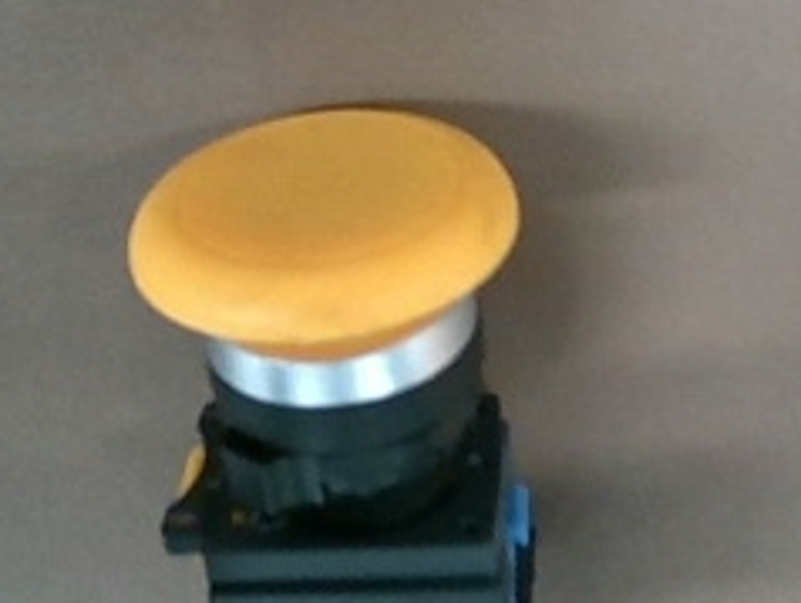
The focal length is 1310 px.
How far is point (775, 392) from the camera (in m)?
0.161
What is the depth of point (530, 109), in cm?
14.6
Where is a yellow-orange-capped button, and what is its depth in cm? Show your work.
Pixel: (321, 234)
Opposite edges: (129, 234), (513, 234)
Apparent span = 513 - 129 = 384 px
Real span ≈ 3.7 cm
Depth = focal length × real span / apparent span = 1310 × 3.7 / 384 = 12.6 cm
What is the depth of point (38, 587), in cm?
17.6
